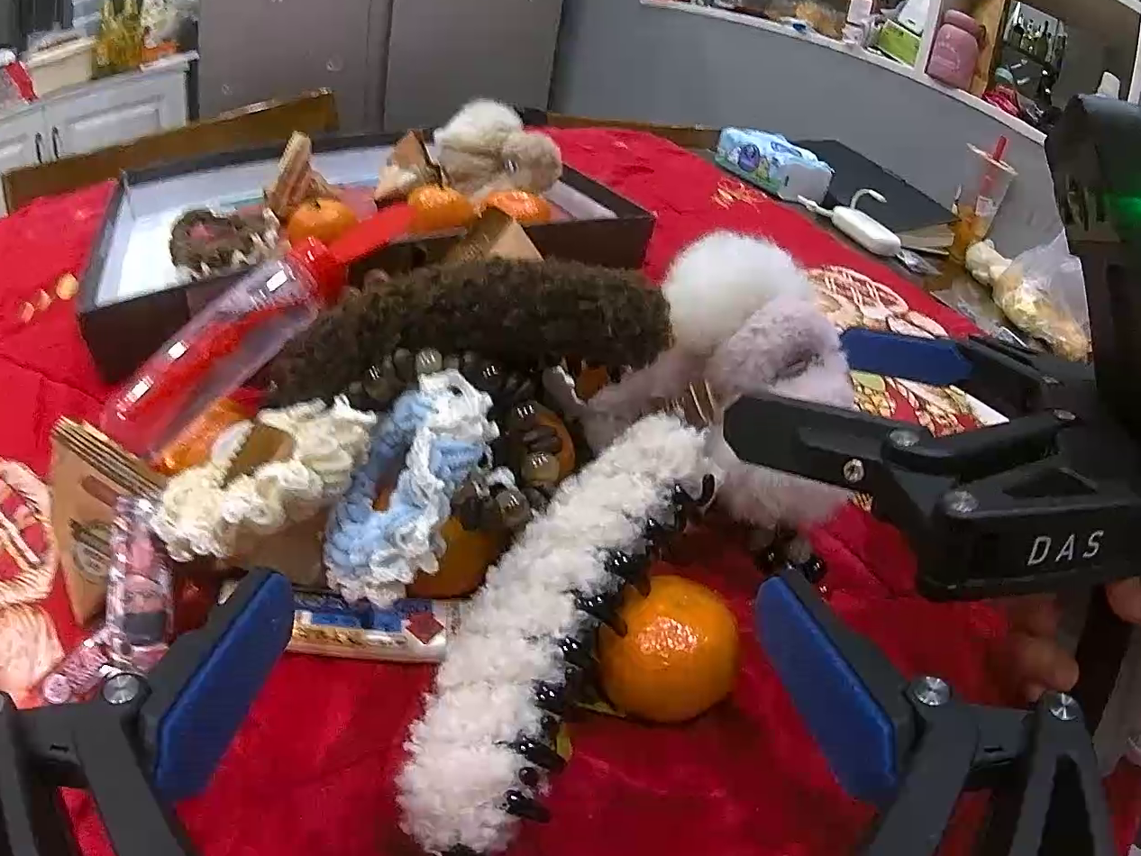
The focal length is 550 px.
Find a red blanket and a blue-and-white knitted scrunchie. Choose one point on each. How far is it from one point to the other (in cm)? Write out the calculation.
Red blanket: pixel (685, 842), depth ≈ 10.5 cm
Blue-and-white knitted scrunchie: pixel (375, 554), depth ≈ 11.9 cm
Offset in the image plane ≈ 11.0 cm
Depth offset = 11.9 − 10.5 = 1.4 cm
Distance = √(offset in the image plane² + depth offset²) = √(11.0² + 1.4²) = 11.1 cm
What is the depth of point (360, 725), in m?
0.126
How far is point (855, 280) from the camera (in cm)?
41.6
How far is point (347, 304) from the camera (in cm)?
16.3
